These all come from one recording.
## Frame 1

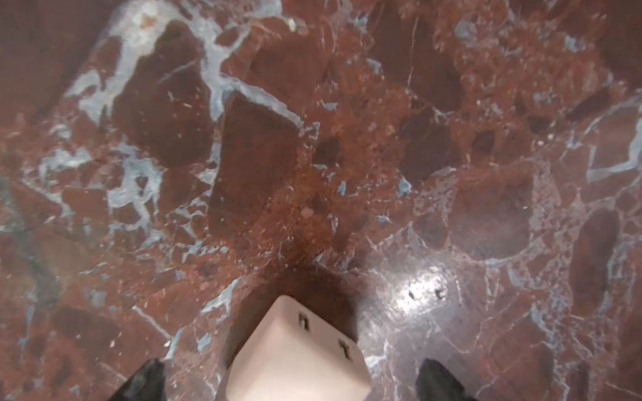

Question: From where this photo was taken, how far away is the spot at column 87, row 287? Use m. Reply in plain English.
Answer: Looking through the camera, the spot at column 87, row 287 is about 0.123 meters away.

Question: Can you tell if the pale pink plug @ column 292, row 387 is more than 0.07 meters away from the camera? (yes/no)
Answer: Yes

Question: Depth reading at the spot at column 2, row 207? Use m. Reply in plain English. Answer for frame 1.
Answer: The range from the camera to the spot at column 2, row 207 is 0.116 meters.

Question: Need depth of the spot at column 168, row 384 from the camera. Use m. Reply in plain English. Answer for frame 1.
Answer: Along the camera's viewing axis, the spot at column 168, row 384 is 0.132 meters out.

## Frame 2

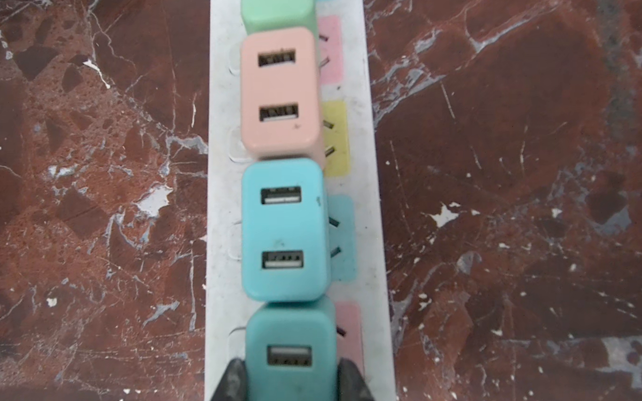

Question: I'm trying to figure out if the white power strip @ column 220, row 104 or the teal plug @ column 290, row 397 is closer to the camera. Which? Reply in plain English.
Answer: Between the white power strip @ column 220, row 104 and the teal plug @ column 290, row 397, the one that comes first in depth is the teal plug.

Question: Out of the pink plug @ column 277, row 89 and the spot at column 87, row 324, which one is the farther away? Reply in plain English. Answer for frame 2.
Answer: Comparing how far the pink plug @ column 277, row 89 and the spot at column 87, row 324 are from the camera, the farther is the spot at column 87, row 324.

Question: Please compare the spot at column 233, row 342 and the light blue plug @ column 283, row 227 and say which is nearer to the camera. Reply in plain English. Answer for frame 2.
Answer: Comparing the spot at column 233, row 342 with the light blue plug @ column 283, row 227, the nearer to the camera is the light blue plug @ column 283, row 227.

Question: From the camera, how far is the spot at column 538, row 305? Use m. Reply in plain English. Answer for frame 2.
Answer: The distance from the camera to the spot at column 538, row 305 is 0.163 meters.

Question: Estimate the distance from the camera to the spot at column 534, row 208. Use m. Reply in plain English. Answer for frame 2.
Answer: Judging by eye, the spot at column 534, row 208 is 0.170 meters from the camera.

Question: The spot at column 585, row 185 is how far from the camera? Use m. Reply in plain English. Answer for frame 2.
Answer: The spot at column 585, row 185 appears at a camera distance of 0.171 meters.

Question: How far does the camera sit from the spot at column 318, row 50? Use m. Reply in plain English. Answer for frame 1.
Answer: The spot at column 318, row 50 lies at roughly 0.117 meters from the camera.

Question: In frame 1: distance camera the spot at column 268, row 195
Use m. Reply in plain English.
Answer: The distance from the camera to the spot at column 268, row 195 is 0.123 meters.

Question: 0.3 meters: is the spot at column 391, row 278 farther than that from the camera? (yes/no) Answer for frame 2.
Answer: No

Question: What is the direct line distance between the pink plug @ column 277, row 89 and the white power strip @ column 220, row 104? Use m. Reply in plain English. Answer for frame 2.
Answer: A string stretched from the pink plug @ column 277, row 89 to the white power strip @ column 220, row 104 would measure 0.064 meters.

